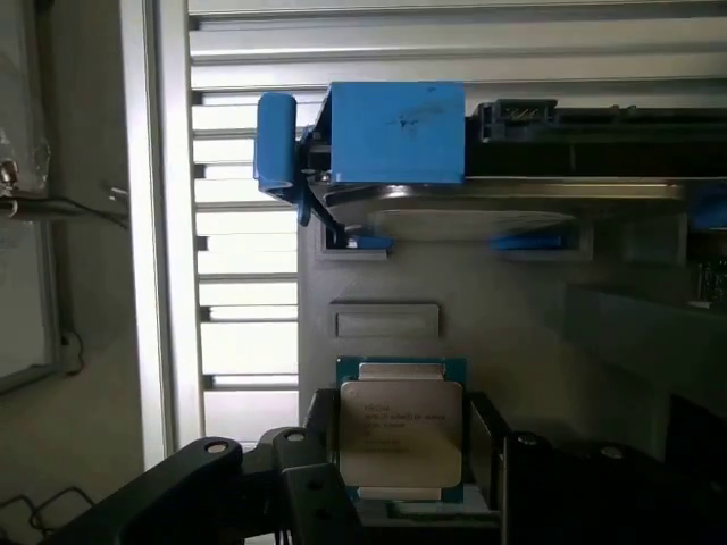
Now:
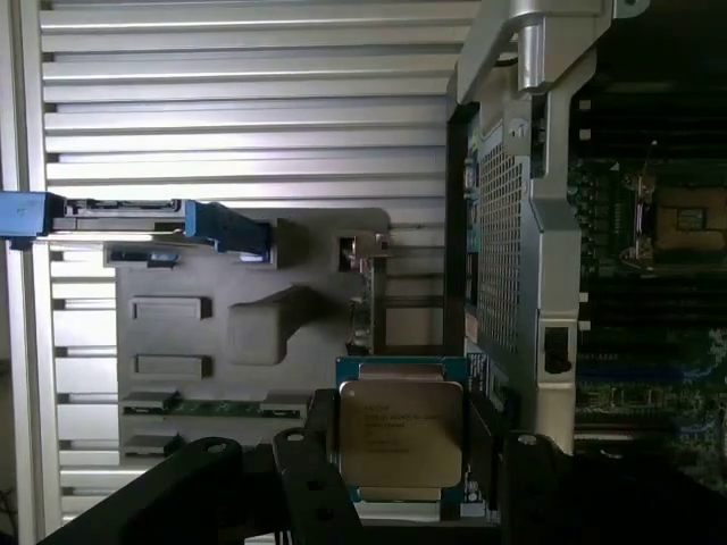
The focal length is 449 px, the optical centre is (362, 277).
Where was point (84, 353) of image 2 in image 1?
[241, 384]
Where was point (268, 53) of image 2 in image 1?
out of view
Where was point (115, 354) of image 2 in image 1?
[294, 386]
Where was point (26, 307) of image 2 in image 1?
[158, 318]
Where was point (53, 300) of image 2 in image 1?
[200, 308]
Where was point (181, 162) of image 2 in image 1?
hidden
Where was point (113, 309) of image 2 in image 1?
[291, 320]
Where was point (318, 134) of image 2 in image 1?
[598, 63]
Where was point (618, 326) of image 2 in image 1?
out of view
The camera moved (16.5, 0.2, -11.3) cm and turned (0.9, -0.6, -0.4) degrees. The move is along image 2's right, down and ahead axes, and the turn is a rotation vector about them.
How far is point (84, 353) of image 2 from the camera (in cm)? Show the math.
In image 1: (241, 384)
Lens distortion: small
With the camera's turn undone = (241, 384) rotated by (-0.9, 0.6, 0.4) degrees = (245, 390)
Shift in x = 245 − 84 = 161 px
Pixels from centre = 245 − 362 = -117 px
Depth = (focal length × move right − pixels from centre × move ahead) / shift = (449 × 16.5 − (-117) × (-11.3)) / 161 = (7408.5 − 1322.1) / 161 = 6086.4 / 161 = 37.8 cm
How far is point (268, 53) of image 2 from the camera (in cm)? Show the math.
In image 1: out of view, so can't triangulate
Depth ≈ 35.0 cm
